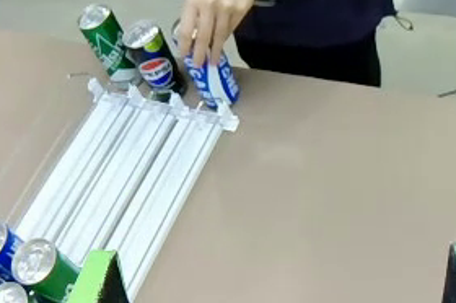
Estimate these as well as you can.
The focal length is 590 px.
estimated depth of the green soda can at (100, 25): 0.762 m
